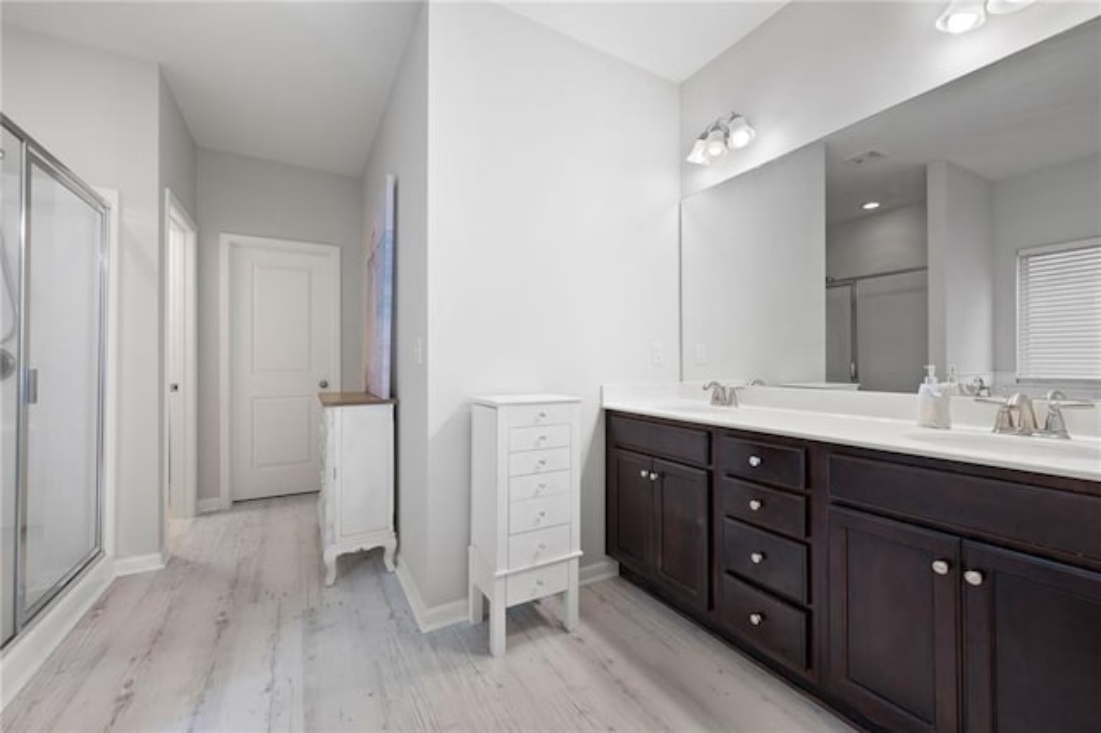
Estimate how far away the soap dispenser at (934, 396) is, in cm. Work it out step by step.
Edge pixels: (933, 364), (933, 428)
Actual size: about 21.7 cm
Size in pixels = 428 - 364 = 64 px
Focal length: about 460 px
Distance = focal length * actual size / size in pixels = 460 * 21.7 / 64 = 156.0 cm
